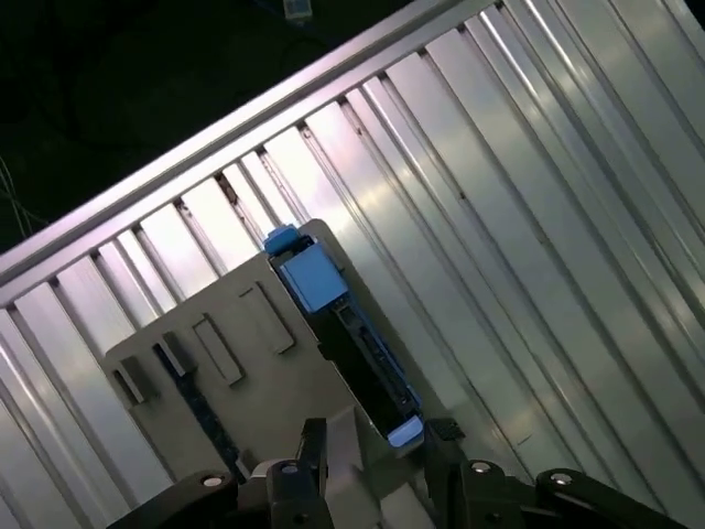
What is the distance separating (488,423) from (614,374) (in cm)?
11.3

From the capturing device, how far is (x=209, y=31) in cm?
120.1

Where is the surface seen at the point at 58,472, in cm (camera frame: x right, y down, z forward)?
(-23.4, 16.3, 34.8)

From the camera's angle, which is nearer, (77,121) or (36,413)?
(36,413)

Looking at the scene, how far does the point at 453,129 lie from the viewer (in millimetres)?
366

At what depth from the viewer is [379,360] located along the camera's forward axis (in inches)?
8.05

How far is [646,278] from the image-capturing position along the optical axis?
0.365 m

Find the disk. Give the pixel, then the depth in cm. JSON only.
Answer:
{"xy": [347, 332], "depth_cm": 20.2}

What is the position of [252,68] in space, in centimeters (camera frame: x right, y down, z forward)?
(-26.9, -55.5, 120.4)

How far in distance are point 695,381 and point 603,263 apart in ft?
0.412

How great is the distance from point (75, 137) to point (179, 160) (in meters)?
1.065

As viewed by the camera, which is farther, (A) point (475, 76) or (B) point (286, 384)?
(A) point (475, 76)

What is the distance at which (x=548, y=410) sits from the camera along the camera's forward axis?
0.359 metres

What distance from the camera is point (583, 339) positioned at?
0.362m

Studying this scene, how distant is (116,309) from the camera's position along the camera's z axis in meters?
0.353

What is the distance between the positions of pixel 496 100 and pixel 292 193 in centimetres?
18.9

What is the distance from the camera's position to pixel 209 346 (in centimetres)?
33.7

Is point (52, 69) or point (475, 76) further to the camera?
point (52, 69)
